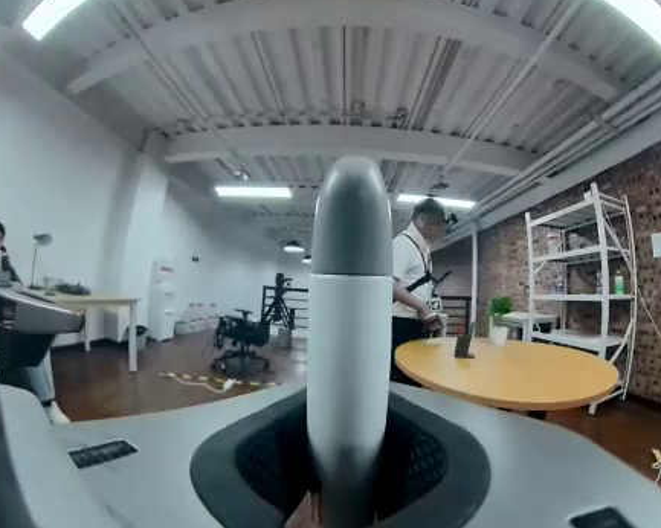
What distance is there between point <303, 261> and point <275, 58>?
a) 3.72 m
b) 5.51 m
Answer: b) 5.51 m
Which is nearest the camera out of point <287, 150> and point <396, 167>?
a) point <287, 150>
b) point <396, 167>
Answer: a) point <287, 150>
Tell which is farther away: point <289, 52> or point <303, 261>.
a) point <303, 261>
b) point <289, 52>
Answer: a) point <303, 261>
How far is it from point <287, 150> over to point <289, 52>?
a) 1.43 m
b) 2.48 m
Answer: a) 1.43 m
